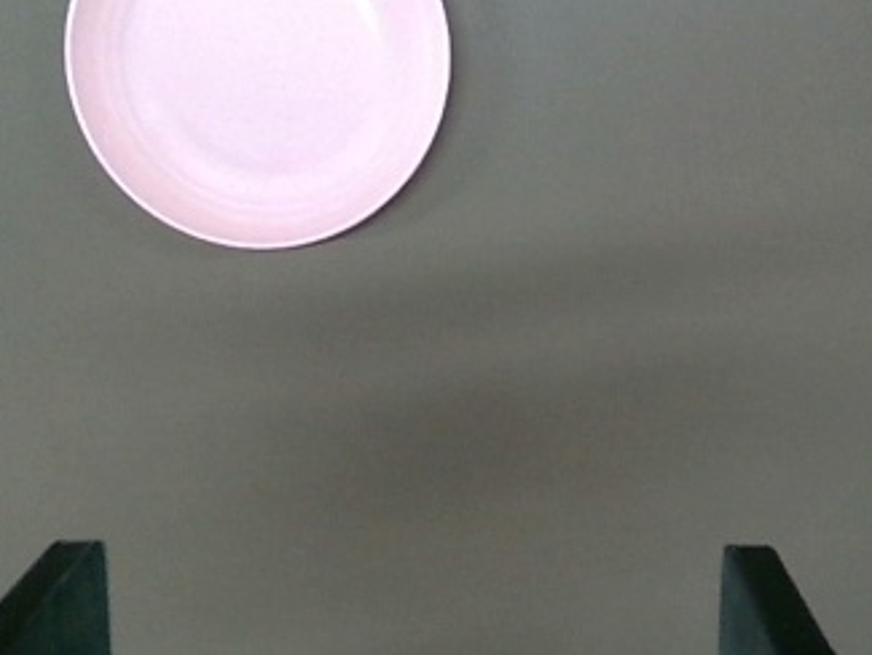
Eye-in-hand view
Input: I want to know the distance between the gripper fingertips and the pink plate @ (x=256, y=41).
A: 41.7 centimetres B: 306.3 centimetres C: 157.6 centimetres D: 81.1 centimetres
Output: A
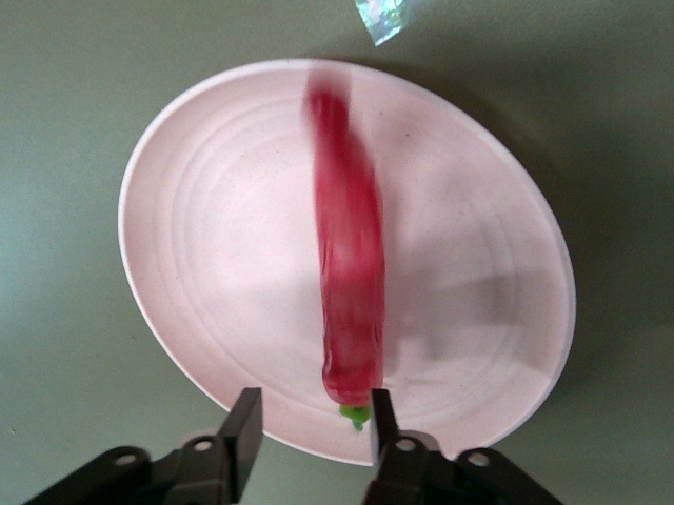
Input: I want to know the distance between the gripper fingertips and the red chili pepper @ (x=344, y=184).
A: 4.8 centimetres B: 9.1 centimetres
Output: B
